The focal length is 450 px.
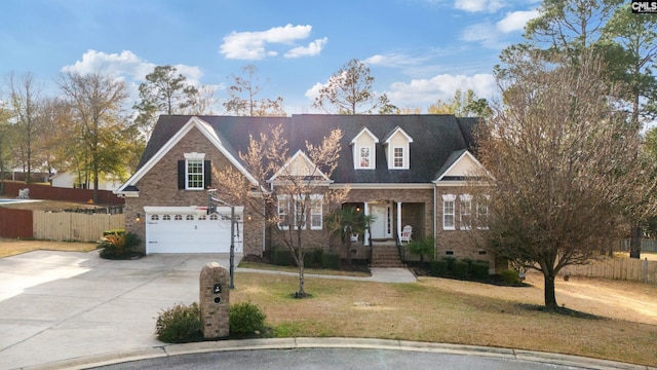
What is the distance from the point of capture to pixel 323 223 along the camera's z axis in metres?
25.6

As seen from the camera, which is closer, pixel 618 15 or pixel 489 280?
pixel 489 280

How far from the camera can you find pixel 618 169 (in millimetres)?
16625

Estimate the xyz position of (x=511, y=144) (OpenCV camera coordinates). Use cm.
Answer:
(691, -153, 1702)

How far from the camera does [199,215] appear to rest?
24734mm

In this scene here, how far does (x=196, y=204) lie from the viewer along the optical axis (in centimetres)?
2452

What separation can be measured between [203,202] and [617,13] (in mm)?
28866

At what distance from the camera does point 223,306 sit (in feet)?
34.5

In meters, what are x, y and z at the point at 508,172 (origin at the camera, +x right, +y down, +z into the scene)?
(6.43, -0.46, 16.09)

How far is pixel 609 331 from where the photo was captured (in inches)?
482

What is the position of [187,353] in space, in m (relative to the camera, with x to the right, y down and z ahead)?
(-3.11, 3.70, 9.94)

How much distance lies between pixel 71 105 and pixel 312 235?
31667 mm

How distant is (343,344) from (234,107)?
4105 cm

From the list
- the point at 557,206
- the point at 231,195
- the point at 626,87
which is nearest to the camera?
the point at 557,206

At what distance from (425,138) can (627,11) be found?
15.3 m

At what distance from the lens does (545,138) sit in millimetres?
15977

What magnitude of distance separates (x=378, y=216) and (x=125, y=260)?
14.6 meters

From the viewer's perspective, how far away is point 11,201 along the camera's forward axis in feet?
141

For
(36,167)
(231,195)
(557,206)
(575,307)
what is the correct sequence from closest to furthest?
(557,206), (575,307), (231,195), (36,167)

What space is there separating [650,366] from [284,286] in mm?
12081

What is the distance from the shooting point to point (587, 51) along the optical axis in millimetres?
25672

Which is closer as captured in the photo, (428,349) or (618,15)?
(428,349)

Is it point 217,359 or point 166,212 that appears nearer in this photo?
point 217,359
